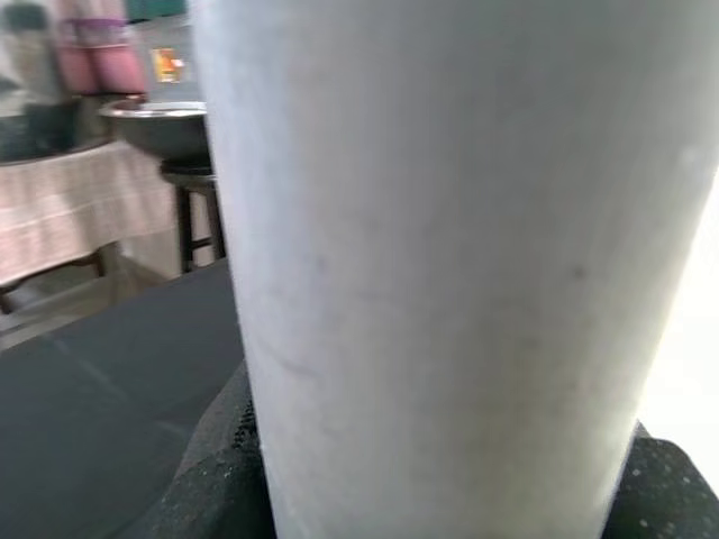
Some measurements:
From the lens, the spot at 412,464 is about 6.1cm away.
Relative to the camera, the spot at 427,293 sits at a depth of 5.1cm.
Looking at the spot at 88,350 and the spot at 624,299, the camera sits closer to the spot at 624,299.
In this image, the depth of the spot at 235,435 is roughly 6.8cm.
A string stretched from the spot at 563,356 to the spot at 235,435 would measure 4.8cm.
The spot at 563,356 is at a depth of 5.4cm.
